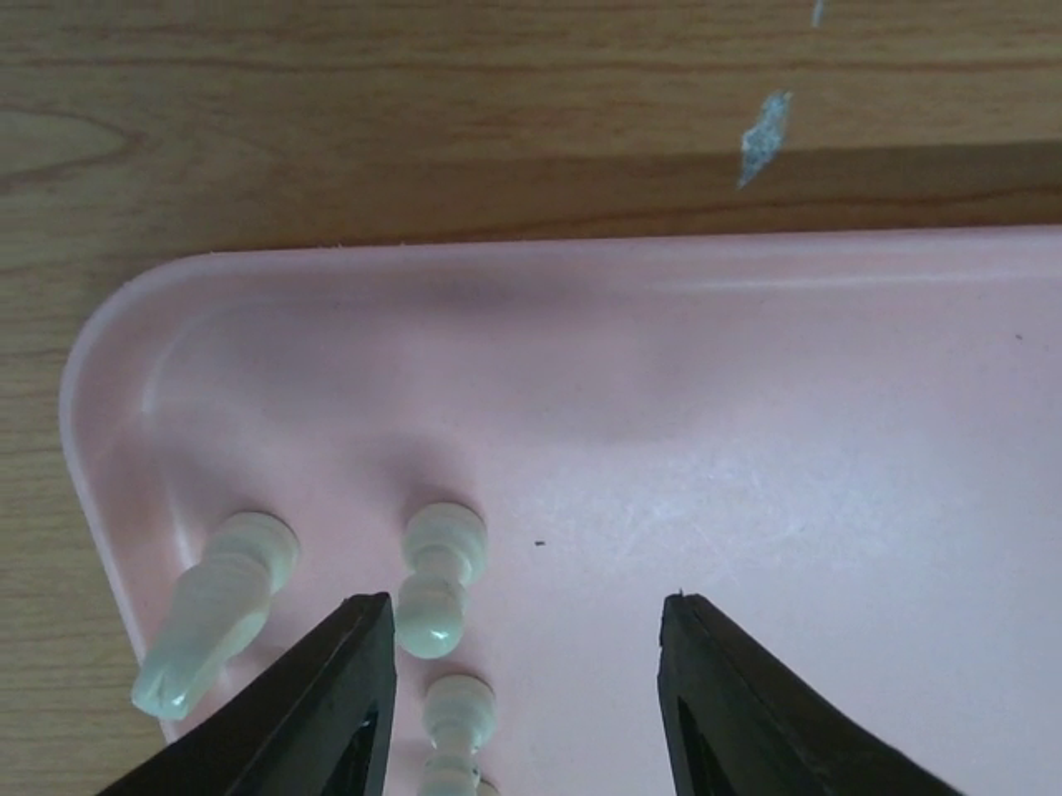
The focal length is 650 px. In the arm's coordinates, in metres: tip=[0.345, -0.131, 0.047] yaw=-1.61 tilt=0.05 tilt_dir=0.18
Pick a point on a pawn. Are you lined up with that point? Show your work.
Pawn: at (443, 546)
Going straight down, the gripper lands at: (531, 518)
Offset right in the picture ≈ -0.015 m
Offset up in the picture ≈ 0.000 m
Picture right, in the arm's axes = (cos(yaw), sin(yaw)) = (cos(-1.61), sin(-1.61)) = (-0.039, -0.999)
Picture up, in the arm's axes = (-sin(yaw), cos(yaw)) = (0.999, -0.039)
Move = offset right · picture right + offset up · picture up = -0.015 · (-0.039, -0.999) + 0.000 · (0.999, -0.039) = (0.001, 0.015) m
New position = tip + move = (0.345, -0.131) + (0.001, 0.015) = (0.346, -0.116) m
Length of the move = √(0.001² + 0.015²) = 0.015 m
Lined up (within 0.02 m)? 0.015 < 0.02, so yes
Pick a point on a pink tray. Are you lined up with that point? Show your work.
Pink tray: at (802, 430)
Going straight down, the gripper lands at: (531, 518)
Offset right in the picture ≈ 0.049 m
Offset up in the picture ≈ 0.020 m
Picture right, in the arm's axes = (cos(yaw), sin(yaw)) = (cos(-1.61), sin(-1.61)) = (-0.039, -0.999)
Picture up, in the arm's axes = (-sin(yaw), cos(yaw)) = (0.999, -0.039)
Move = offset right · picture right + offset up · picture up = 0.049 · (-0.039, -0.999) + 0.020 · (0.999, -0.039) = (0.018, -0.050) m
New position = tip + move = (0.345, -0.131) + (0.018, -0.050) = (0.363, -0.181) m
Length of the move = √(0.018² + (-0.050)²) = 0.053 m
Lined up (within 0.02 m)? 0.053 ≥ 0.02, so no
